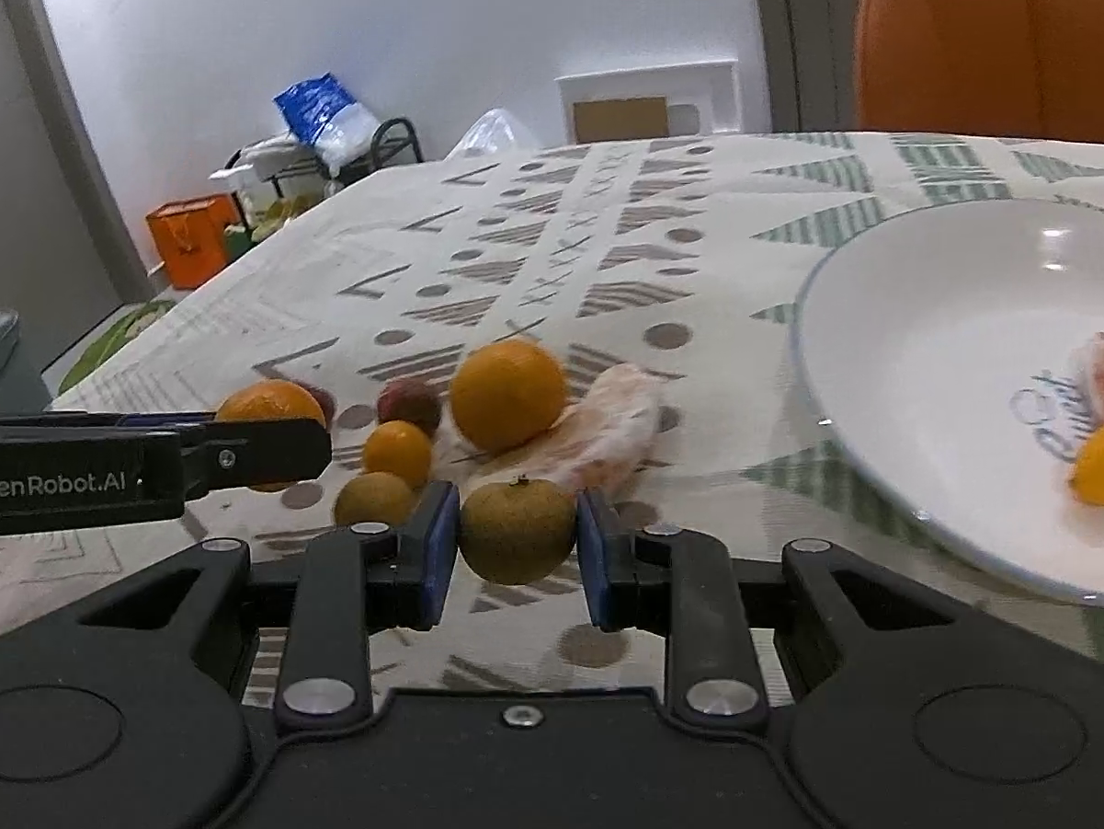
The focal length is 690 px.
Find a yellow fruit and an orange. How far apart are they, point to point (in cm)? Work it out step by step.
Yellow fruit: pixel (1098, 472), depth ≈ 14.1 cm
Orange: pixel (398, 447), depth ≈ 23.1 cm
Offset in the image plane ≈ 20.7 cm
Depth offset = 23.1 − 14.1 = 9.0 cm
Total distance = √(offset in the image plane² + depth offset²) = √(20.7² + 9.0²) = 22.6 cm
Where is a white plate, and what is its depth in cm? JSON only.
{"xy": [939, 335], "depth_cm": 22.5}
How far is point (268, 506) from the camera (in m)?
0.246
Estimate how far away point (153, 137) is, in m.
2.305
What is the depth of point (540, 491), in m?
0.127
